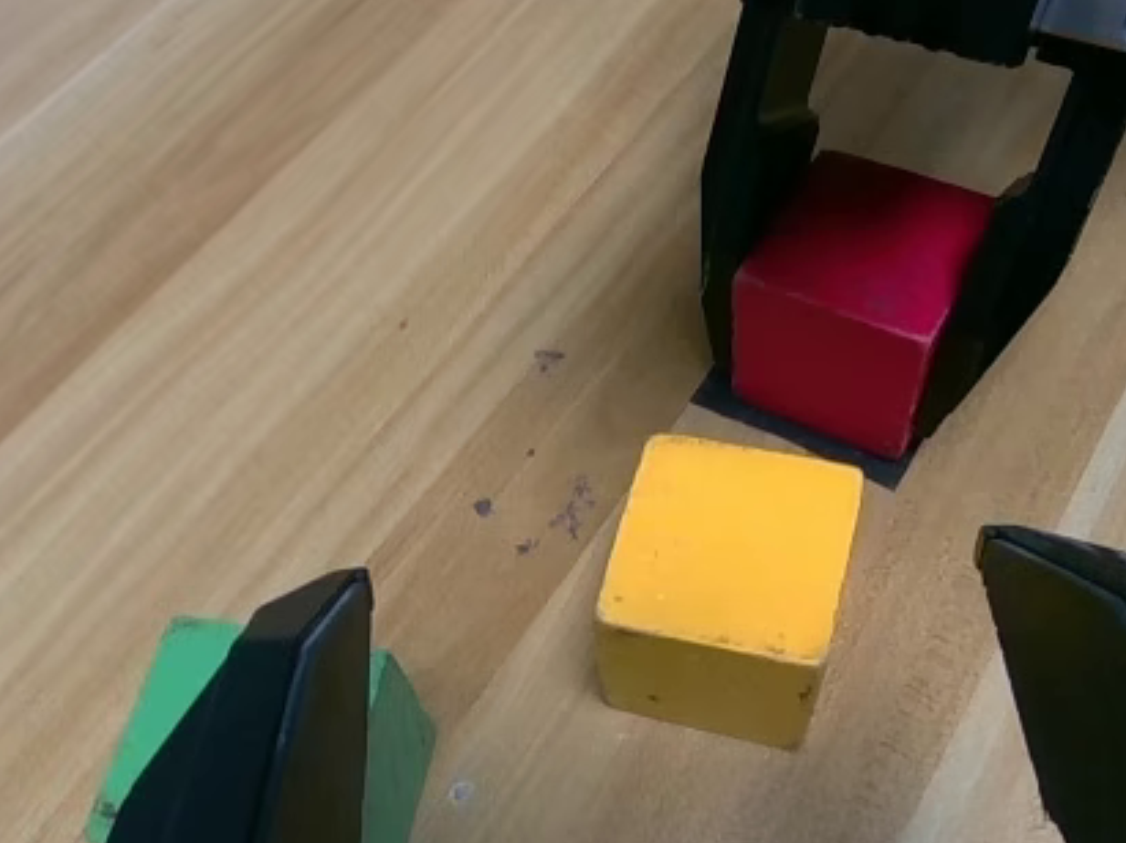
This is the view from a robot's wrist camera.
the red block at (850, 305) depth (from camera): 20.8cm
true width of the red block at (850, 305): 4.1cm
